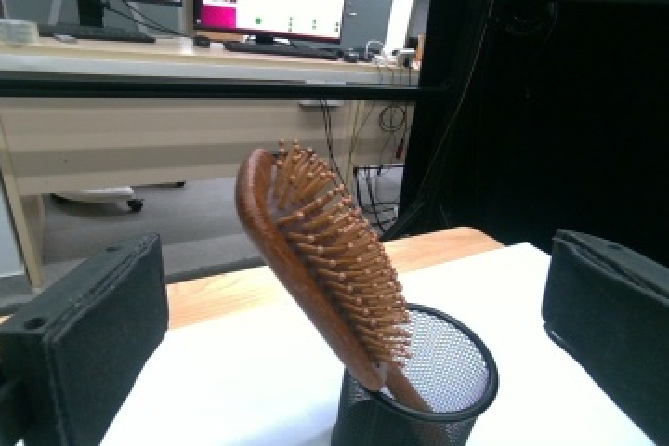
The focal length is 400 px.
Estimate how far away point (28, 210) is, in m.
1.291
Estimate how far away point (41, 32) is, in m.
1.188
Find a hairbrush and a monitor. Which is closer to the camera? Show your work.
Hairbrush: at (307, 229), depth: about 16.2 cm
Monitor: at (266, 19), depth: about 155.9 cm
Depths: 16.2 < 155.9
Answer: hairbrush
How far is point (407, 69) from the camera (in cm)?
157.8
